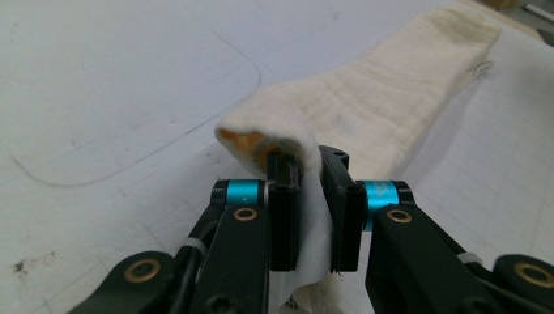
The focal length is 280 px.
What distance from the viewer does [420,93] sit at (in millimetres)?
179

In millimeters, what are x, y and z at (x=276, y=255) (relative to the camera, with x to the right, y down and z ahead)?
(0, 27, 79)

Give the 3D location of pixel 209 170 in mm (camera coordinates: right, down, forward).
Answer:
(-35, 7, 147)

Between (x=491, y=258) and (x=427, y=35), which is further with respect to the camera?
(x=427, y=35)

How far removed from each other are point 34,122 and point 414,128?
20.4 cm

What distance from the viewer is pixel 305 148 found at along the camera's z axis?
0.295 ft

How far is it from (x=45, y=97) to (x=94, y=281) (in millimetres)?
110

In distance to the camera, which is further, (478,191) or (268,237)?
(478,191)

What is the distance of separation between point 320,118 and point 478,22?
0.698 feet

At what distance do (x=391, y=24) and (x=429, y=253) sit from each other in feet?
0.964

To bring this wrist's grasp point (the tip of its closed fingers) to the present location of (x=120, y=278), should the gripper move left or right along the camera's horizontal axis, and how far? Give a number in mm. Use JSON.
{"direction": "left", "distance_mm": 39}

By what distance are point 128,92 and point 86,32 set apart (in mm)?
69

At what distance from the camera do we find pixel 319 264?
0.078 metres

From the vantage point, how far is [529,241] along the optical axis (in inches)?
6.16

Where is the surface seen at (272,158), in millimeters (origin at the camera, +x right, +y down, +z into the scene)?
(-2, 1, 90)

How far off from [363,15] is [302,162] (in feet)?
0.856

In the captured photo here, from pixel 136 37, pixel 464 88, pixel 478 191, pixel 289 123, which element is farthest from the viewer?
pixel 464 88

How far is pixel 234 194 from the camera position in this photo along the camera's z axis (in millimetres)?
80

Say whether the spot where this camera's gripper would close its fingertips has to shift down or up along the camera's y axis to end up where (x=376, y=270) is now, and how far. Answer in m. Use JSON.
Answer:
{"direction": "down", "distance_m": 0.022}

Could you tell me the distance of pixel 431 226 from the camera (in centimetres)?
6.8

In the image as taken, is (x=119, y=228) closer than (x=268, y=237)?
No

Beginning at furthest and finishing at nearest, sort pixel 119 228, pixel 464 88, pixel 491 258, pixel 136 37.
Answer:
pixel 464 88, pixel 136 37, pixel 491 258, pixel 119 228

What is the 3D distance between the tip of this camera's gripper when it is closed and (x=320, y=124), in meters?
0.045

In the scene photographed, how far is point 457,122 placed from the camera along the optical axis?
8.28 inches

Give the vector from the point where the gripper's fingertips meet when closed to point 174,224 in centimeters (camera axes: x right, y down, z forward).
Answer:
(-5.6, 2.3, 1.3)

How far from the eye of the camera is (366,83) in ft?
0.585

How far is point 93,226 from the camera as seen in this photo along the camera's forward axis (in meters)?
0.120
